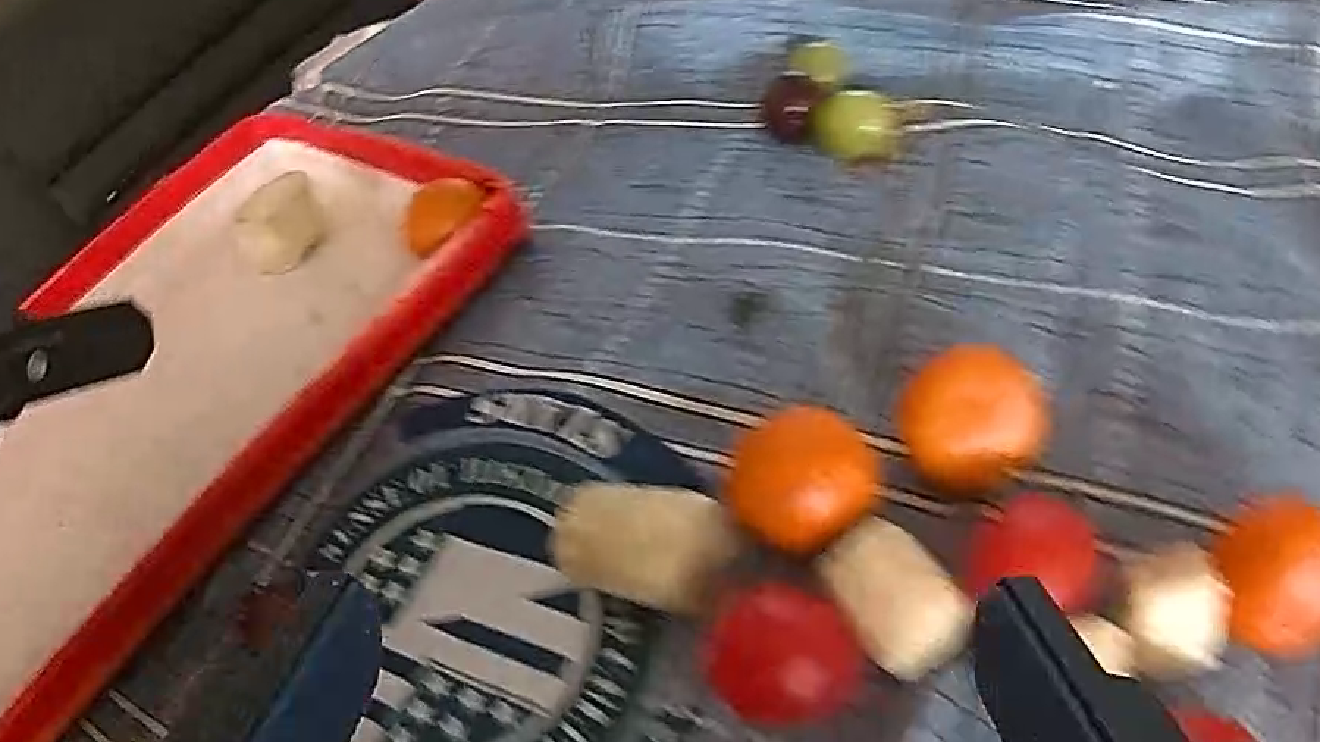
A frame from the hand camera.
farther from viewpoint the red tomato at (781, 654) vs the orange at (798, 488) ... the orange
the red-rimmed white tray at (15, 575) z distance from camera ... 27 cm
width across the orange at (798, 488) ... 3 cm
width across the red tomato at (781, 654) ... 3 cm
